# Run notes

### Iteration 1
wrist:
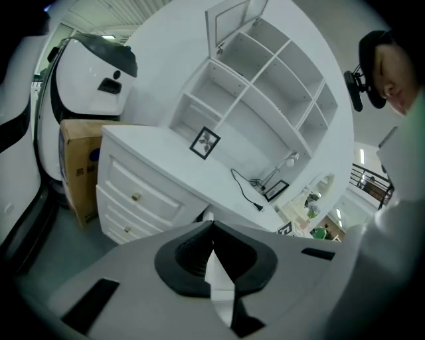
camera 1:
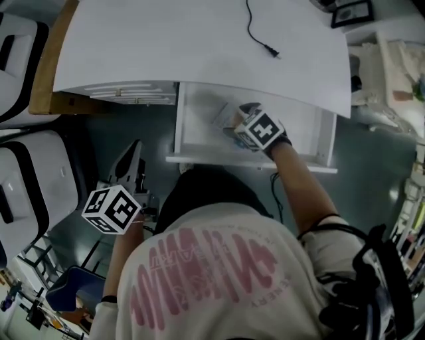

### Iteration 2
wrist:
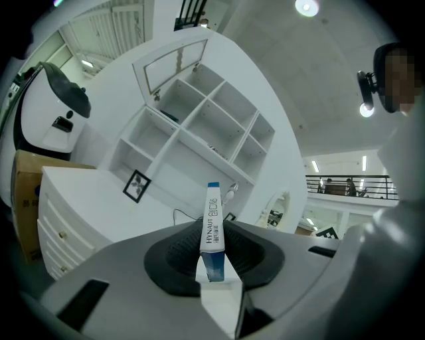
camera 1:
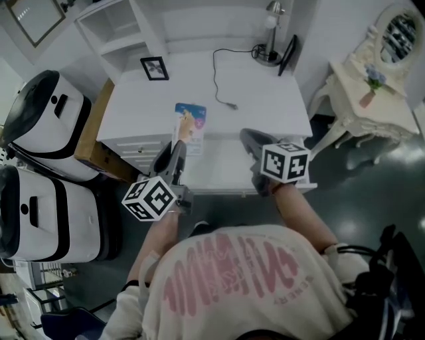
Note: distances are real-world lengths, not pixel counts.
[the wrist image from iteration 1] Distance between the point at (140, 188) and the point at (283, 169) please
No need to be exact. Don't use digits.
Ninety-nine centimetres
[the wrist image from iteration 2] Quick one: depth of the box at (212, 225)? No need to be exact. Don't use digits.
Ten centimetres
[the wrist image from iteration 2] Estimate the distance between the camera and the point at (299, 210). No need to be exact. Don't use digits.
One hundred forty-eight centimetres
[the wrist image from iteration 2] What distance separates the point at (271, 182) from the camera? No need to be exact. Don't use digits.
One hundred fifteen centimetres
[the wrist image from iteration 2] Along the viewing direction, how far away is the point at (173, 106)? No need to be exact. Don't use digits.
Seventy-six centimetres
